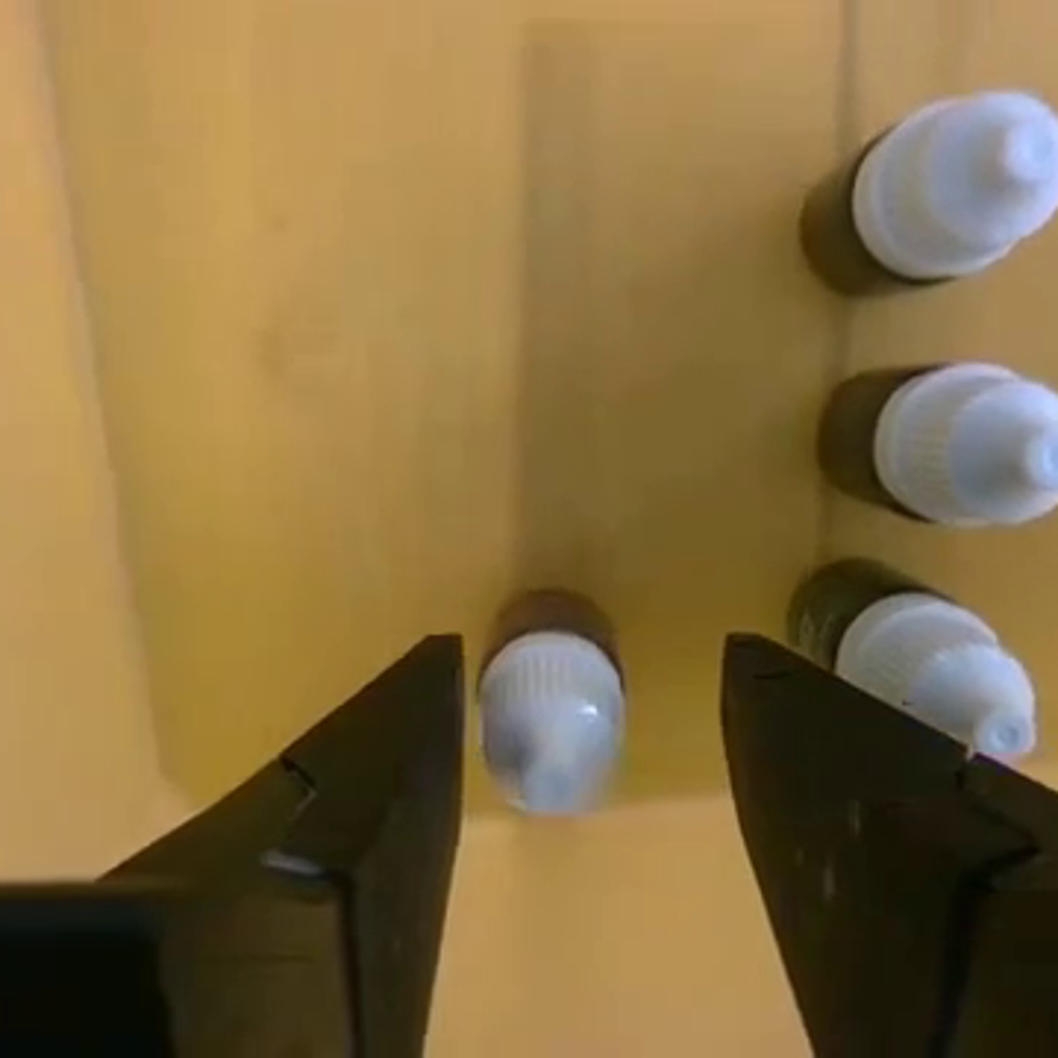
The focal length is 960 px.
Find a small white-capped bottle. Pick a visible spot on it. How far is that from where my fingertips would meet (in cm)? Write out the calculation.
Where the fingertips would meet: pixel (610, 687), depth ≈ 10.9 cm
Small white-capped bottle: pixel (953, 186), depth ≈ 9.2 cm
Forward = object depth - fingertip depth = 9.2 - 10.9 = -1.7 cm
Right of the fingertips ≈ 3.2 cm
Down from the fingertips ≈ -5.1 cm
Straight-line distance = sqrt(forward^2 + right^2 + down^2) = sqrt((-1.7)^2 + 3.2^2 + (-5.1)^2) = 6.3 cm
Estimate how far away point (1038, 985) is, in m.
0.056
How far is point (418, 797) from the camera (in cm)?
7.5
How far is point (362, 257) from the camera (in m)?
0.137
